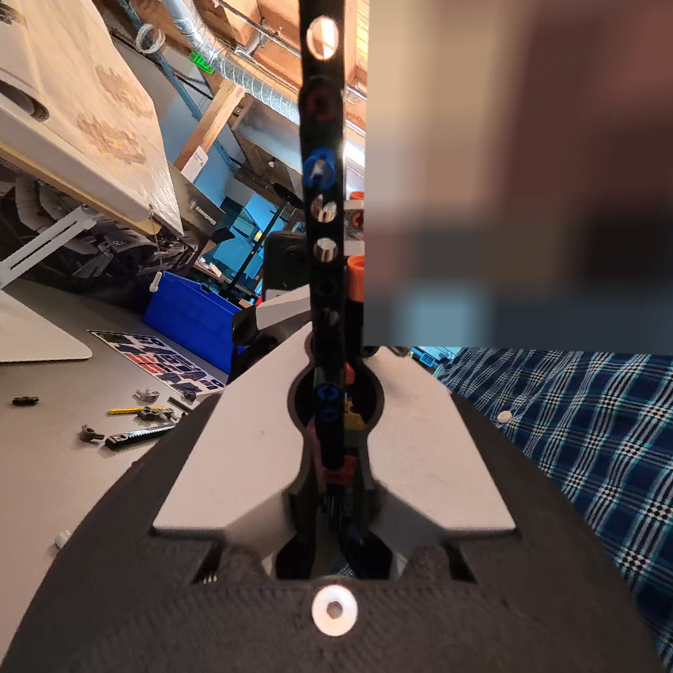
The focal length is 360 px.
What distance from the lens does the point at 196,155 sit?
4400mm

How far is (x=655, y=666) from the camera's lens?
0.145 feet

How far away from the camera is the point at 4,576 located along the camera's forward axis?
15.4cm

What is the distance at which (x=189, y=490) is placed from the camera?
0.222 feet

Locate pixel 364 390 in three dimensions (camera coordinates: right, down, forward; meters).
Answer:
(0.008, 0.016, 0.102)

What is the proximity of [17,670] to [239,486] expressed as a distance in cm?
3.6

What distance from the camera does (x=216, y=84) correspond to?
487.6cm

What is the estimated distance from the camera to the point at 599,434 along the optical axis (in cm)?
18.5

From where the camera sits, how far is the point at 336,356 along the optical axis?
3.95 inches

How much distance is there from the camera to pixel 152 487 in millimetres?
68

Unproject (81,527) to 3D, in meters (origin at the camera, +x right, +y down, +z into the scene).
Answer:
(-0.045, 0.034, 0.061)

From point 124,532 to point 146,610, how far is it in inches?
0.70

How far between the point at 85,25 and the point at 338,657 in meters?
0.550

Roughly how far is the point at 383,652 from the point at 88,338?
52.3 centimetres

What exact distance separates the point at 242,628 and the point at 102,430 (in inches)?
12.29

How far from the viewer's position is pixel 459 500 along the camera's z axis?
66 millimetres

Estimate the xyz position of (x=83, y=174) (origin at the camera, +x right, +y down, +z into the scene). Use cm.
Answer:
(-21.3, -13.3, 31.5)

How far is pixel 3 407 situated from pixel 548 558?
1.102 feet
